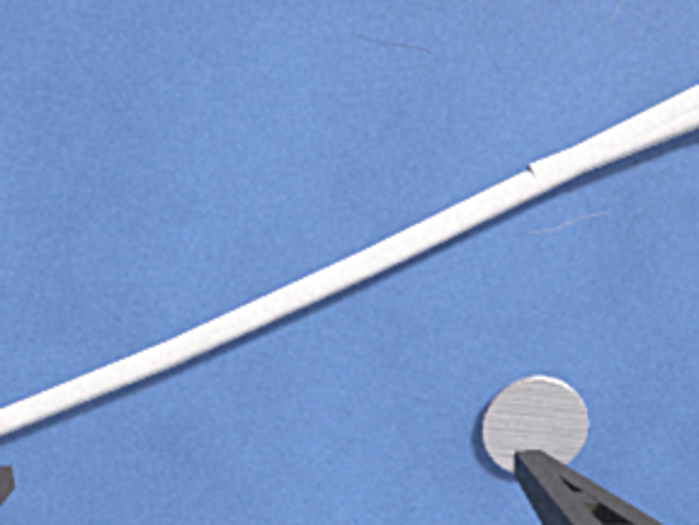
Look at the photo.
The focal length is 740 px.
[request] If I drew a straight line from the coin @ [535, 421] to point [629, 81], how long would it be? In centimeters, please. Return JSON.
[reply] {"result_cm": 7.2}
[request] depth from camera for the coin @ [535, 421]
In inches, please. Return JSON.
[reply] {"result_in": 6.5}
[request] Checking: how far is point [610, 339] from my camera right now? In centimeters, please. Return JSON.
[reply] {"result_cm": 16.6}
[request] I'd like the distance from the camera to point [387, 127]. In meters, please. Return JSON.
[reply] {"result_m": 0.158}
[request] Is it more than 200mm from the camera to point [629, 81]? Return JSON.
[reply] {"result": false}
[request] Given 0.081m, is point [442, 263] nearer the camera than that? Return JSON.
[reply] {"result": false}
